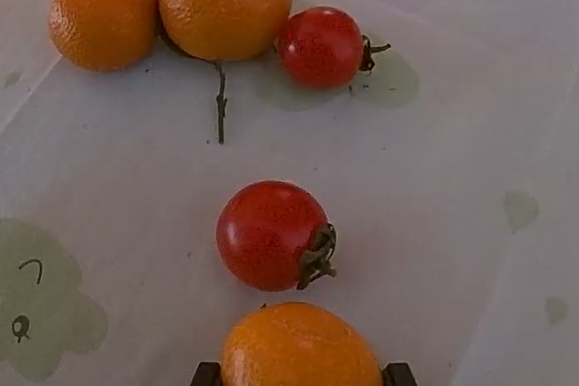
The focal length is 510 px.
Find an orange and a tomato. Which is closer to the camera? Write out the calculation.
Orange: pixel (303, 382), depth ≈ 10.0 cm
Tomato: pixel (274, 235), depth ≈ 12.0 cm
Compare the depths: 10.0 < 12.0
Closer: orange
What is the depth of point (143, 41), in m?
0.15
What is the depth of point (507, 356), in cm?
12.6
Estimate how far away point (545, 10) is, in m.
0.16
